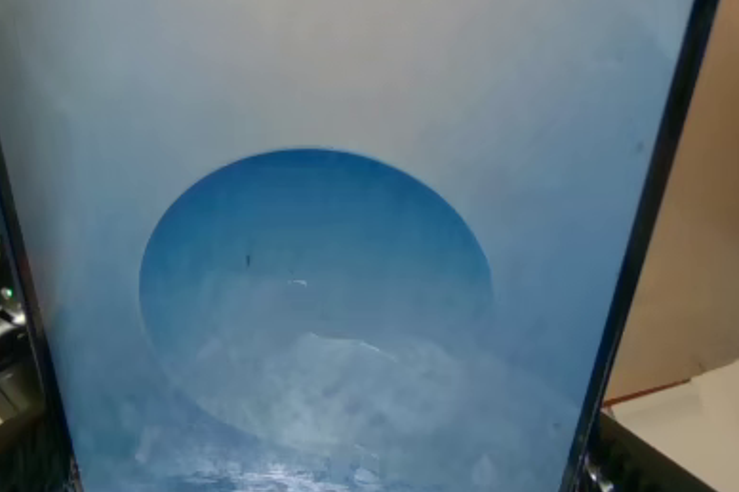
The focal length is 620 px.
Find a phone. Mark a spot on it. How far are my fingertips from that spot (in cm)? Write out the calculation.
Where the fingertips would meet: pixel (317, 437), depth ~ 9.5 cm
Phone: pixel (332, 81), depth ~ 6.6 cm
Ahead = object depth - fingertip depth = 6.6 - 9.5 = -2.9 cm
Right of the fingertips ~ 0.2 cm
Down from the fingertips ~ -4.8 cm
Total distance = sqrt(ahead**2 + right**2 + down**2) = sqrt((-2.9)**2 + 0.2**2 + (-4.8)**2) = 5.6 cm
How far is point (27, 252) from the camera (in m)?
0.08
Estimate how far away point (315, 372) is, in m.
0.08
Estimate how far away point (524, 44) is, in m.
0.06
